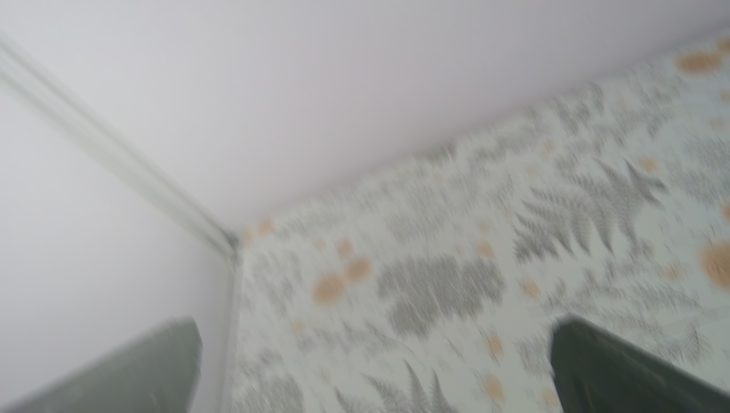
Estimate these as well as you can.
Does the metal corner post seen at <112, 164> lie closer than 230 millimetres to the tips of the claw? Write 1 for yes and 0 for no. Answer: 0
